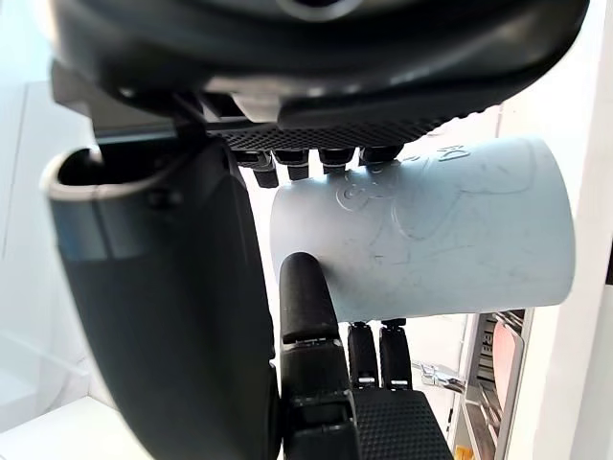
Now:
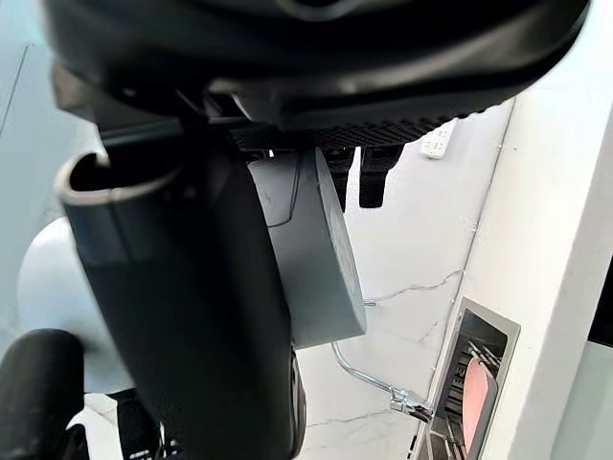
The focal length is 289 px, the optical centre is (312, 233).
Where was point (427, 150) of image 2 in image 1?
hidden
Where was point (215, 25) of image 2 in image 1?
on the gripper
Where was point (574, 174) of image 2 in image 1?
[572, 125]
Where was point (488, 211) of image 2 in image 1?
hidden
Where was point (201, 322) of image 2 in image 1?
on the gripper
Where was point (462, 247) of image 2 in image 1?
hidden
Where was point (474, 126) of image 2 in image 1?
hidden
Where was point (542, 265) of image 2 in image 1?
hidden
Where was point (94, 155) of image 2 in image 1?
on the gripper
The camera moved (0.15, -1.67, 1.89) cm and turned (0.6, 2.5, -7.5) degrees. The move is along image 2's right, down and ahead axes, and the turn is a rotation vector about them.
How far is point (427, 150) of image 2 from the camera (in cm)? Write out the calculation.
In image 1: hidden, so can't triangulate
Depth ≈ 88.3 cm
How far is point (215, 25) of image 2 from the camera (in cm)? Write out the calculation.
In image 1: it moves with the camera, so can't triangulate
Depth ≈ 4.1 cm
